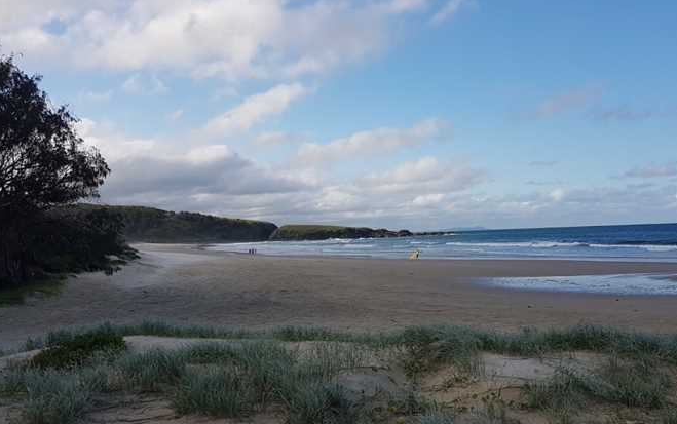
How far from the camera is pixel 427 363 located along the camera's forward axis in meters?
6.96

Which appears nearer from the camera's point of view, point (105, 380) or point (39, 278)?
point (105, 380)

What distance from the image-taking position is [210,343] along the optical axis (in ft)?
25.0

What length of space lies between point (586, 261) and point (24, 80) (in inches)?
1170

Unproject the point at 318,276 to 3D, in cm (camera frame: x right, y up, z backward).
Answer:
(-86, -297, -2616)

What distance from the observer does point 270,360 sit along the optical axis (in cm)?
634

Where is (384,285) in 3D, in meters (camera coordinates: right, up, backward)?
(1.85, -2.94, -22.54)

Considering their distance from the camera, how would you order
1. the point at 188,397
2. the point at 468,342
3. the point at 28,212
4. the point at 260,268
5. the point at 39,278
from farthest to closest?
the point at 260,268, the point at 39,278, the point at 28,212, the point at 468,342, the point at 188,397

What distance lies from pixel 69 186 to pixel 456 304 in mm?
12357

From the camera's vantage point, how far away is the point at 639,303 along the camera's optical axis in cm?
1627

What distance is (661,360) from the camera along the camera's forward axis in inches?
256

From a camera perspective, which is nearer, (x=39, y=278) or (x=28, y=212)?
(x=28, y=212)

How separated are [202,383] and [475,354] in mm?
3278

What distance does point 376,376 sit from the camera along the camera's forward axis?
6395 millimetres

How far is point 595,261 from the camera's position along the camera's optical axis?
33.3 m

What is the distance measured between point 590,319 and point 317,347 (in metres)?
8.97

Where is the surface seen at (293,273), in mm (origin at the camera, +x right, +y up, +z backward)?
(-2123, -2953, -27406)

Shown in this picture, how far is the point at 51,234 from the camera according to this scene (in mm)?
18905

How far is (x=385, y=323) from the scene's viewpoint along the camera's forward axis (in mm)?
13473

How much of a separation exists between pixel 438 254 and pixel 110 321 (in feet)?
125

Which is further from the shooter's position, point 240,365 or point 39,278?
point 39,278

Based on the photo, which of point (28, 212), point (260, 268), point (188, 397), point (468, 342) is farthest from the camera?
point (260, 268)

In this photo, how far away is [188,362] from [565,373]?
4299 millimetres
